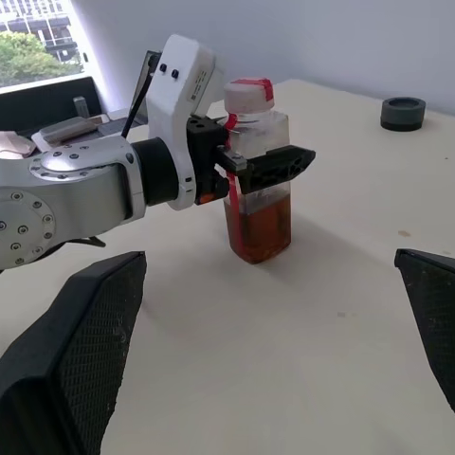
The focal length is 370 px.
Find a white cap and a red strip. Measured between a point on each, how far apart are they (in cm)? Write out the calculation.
White cap: at (248, 95), depth ~ 27.9 cm
Red strip: at (264, 82), depth ~ 28.6 cm
Gap in the image plane ~ 1.8 cm
Depth gap = 28.6 - 27.9 = 0.7 cm
Straight-line distance = sqrt(gap in the image plane**2 + depth gap**2) = sqrt(1.8**2 + 0.7**2) = 1.9 cm
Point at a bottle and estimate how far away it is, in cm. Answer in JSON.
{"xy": [259, 217], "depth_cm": 32.8}
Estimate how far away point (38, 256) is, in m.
0.24
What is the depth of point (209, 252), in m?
0.38
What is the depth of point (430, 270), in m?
0.09
